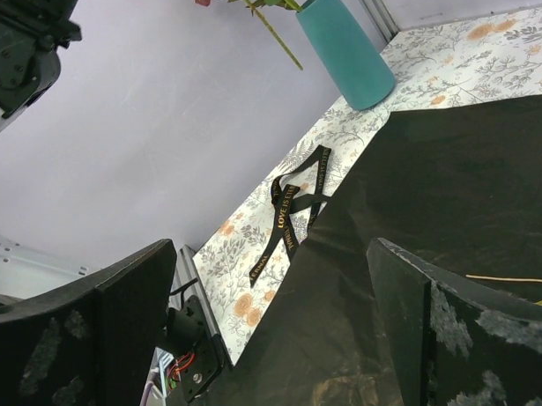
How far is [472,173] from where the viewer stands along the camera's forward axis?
409 mm

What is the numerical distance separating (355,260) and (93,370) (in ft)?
1.287

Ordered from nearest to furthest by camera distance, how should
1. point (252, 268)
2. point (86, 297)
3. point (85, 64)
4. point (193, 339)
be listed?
point (86, 297), point (193, 339), point (252, 268), point (85, 64)

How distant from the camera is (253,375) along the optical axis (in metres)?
0.438

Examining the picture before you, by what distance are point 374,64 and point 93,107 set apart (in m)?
0.546

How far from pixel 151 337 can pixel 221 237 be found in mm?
627

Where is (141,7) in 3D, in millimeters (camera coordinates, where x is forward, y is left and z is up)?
(654, 247, 374)

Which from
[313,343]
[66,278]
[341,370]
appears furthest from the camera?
[66,278]

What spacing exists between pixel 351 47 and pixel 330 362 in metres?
0.502

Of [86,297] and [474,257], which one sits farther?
[474,257]

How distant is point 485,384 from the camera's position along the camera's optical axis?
6.8 centimetres

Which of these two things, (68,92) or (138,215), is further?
(138,215)

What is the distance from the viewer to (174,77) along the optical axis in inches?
28.22

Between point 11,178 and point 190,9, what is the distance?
1.590 ft

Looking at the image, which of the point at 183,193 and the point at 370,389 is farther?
the point at 183,193

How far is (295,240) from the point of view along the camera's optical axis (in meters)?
0.563

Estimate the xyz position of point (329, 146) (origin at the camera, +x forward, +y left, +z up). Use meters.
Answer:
(0.679, -0.114, 0.111)

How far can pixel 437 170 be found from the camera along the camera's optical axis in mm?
449

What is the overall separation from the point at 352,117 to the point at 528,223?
0.417 m

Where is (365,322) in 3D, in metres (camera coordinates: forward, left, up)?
(0.381, -0.105, -0.133)

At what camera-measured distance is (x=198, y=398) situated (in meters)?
0.482

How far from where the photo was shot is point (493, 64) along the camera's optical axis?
0.508 meters

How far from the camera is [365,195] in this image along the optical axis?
19.82 inches
